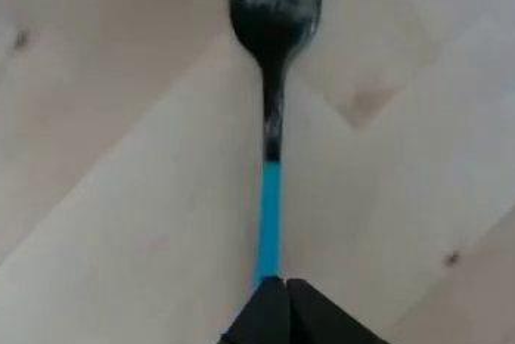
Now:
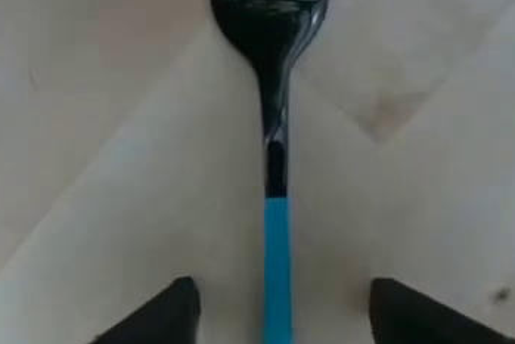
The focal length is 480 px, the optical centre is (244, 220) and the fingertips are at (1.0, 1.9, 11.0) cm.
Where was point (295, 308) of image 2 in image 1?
[283, 264]
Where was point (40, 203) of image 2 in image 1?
[83, 165]
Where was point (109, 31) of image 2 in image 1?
[149, 32]
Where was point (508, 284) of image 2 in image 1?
[457, 248]
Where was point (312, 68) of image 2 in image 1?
[307, 69]
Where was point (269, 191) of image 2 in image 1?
[266, 160]
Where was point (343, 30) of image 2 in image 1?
[332, 38]
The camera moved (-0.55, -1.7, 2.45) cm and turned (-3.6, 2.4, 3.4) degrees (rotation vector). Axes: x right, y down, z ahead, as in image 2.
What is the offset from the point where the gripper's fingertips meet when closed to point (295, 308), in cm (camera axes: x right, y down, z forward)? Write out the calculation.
Match in image 1: (283, 264)
Lens distortion: small
Corrected for the turn = (283, 264) rotated by (3.6, -2.4, -3.4) degrees = (264, 232)
Shift in y = 232 − 308 = -76 px
Pixels from centre = 232 − 220 = 12 px
Depth = (focal length × move down − pixels from centre × move ahead) / shift = (480 × (-1.7) − 12 × 2.45) / (-76) = (-816 − 29.4) / (-76) = -845.4 / (-76) = 11.1 cm
Right of the camera = (x − centre x) × depth / focal length = (295 − 244) × 11.1 / 480 = 1.2 cm
Down from the camera = (y − centre y) × depth / focal length = (308 − 220) × 11.1 / 480 = 2.0 cm
Offset = (right, down, depth) − fingertips = (1.2, 2.0, 11.1) − (1.0, 1.9, 11.0) = (0.2, 0.1, 0.1) cm
Is that point where the fingertips would close? yes
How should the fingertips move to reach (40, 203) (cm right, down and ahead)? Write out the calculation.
Match in image 1: (83, 165)
Lens distortion: small
Corrected for the turn = (83, 165) rotated by (3.6, -2.4, -3.4) degrees = (55, 144)
Shift in y = 144 − 203 = -59 px
Pixels from centre = 144 − 220 = -76 px
Depth = (focal length × move down − pixels from centre × move ahead) / shift = (480 × (-1.7) − (-76) × 2.45) / (-59) = (-816 − (-186.2)) / (-59) = -629.8 / (-59) = 10.7 cm
Right of the camera = (x − centre x) × depth / focal length = (40 − 244) × 10.7 / 480 = -4.5 cm
Down from the camera = (y − centre y) × depth / focal length = (203 − 220) × 10.7 / 480 = -0.4 cm
Offset = (right, down, depth) − fingertips = (-4.5, -0.4, 10.7) − (1.0, 1.9, 11.0) = (-5.5, -2.3, -0.3) cm
Is that point where the fingertips would close? no
